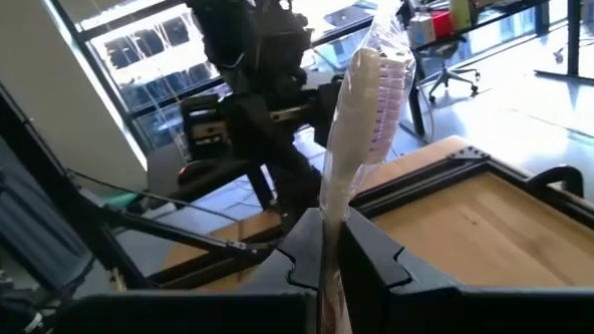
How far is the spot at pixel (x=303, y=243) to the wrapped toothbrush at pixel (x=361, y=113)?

~0.04 m

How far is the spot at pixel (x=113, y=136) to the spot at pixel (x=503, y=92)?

~3.73 m

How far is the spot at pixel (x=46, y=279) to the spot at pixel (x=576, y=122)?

~3.83 m

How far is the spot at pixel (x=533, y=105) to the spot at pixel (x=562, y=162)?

~0.88 m

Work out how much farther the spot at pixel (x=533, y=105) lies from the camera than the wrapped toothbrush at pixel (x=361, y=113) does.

~2.40 m

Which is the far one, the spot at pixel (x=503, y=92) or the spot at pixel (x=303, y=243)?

the spot at pixel (x=503, y=92)

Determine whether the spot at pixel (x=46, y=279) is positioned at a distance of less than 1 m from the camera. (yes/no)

no

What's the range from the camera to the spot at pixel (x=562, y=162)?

~1.82 m

